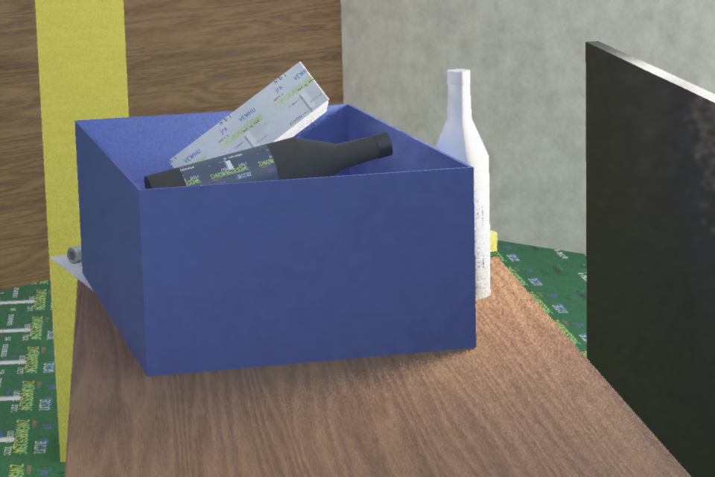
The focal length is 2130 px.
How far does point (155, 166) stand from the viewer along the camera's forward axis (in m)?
3.033

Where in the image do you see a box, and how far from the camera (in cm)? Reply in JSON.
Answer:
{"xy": [261, 118], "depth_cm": 269.7}

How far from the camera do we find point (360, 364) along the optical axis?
250.2cm

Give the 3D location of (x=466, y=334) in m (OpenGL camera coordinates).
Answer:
(0.131, -0.115, -2.559)

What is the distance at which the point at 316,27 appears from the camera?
660.4cm

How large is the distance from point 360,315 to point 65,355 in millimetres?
1810

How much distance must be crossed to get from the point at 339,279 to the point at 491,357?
0.204 metres

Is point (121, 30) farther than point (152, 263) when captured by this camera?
Yes

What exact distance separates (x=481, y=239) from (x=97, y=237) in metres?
0.510

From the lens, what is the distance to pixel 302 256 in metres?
2.489

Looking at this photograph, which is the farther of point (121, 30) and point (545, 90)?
point (545, 90)

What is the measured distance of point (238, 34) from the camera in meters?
6.373

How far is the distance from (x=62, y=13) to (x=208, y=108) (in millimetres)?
2227

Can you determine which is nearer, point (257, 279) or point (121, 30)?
point (257, 279)

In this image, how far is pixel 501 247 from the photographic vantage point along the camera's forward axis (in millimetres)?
6262

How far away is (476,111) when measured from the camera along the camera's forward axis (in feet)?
20.804

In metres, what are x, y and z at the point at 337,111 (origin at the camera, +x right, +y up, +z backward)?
(-0.029, 0.184, -3.085)

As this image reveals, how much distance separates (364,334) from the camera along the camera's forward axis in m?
2.527
